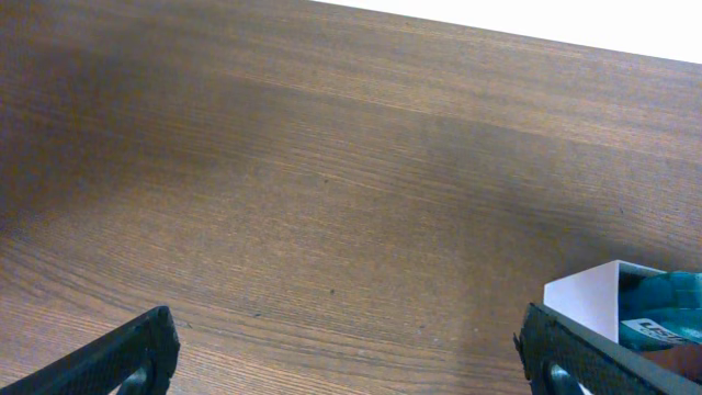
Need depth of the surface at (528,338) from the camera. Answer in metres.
0.092 meters
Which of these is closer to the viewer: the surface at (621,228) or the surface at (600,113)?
The surface at (621,228)
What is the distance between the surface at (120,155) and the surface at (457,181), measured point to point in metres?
0.353 meters
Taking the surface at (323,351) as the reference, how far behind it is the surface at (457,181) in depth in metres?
0.067 meters
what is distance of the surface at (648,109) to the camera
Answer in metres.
0.403 meters
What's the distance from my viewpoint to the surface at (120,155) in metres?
0.372 meters
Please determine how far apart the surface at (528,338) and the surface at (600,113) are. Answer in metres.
0.410 meters
